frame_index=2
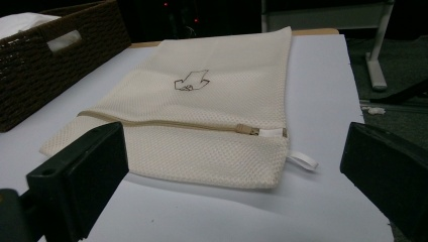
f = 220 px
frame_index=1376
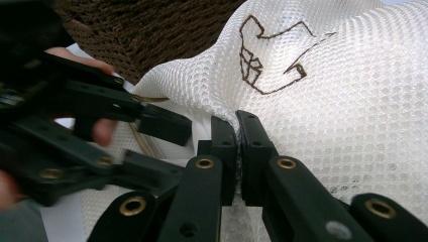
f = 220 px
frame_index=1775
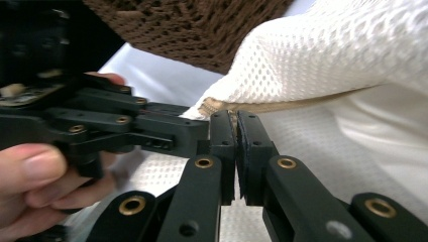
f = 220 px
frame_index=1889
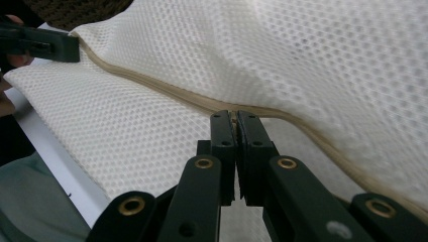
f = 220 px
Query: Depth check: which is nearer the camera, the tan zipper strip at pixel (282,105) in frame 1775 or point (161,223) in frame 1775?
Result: Going with point (161,223) in frame 1775.
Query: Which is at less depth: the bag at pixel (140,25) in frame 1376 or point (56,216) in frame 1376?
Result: Point (56,216) in frame 1376, it seems.
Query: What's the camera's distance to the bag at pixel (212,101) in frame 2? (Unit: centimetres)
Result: I'd say 30.2 cm.
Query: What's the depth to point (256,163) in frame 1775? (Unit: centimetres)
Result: Around 7.5 cm.
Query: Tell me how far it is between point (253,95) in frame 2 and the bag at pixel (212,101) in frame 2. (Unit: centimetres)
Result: Around 5.5 cm, point to point.
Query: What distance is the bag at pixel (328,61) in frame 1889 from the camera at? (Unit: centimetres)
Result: Roughly 10.5 cm.
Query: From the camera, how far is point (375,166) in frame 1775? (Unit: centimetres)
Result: I'd say 11.2 cm.
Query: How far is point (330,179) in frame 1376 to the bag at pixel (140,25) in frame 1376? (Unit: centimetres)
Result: Best guess: 21.3 cm.
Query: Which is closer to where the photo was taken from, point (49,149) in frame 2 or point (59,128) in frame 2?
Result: Looks like point (49,149) in frame 2.
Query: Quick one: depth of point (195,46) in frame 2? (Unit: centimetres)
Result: Close to 47.0 cm.
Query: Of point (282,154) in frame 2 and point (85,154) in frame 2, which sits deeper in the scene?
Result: Point (282,154) in frame 2 sits farther back.
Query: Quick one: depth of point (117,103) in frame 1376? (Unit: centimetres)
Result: 14.8 cm or so.
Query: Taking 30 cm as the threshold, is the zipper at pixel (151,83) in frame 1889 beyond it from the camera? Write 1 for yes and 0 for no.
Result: 0
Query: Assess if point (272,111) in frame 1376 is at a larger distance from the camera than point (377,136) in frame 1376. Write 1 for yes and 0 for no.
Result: 1
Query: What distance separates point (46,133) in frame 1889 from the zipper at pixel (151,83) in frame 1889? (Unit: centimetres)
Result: About 14.3 cm, straight-line.
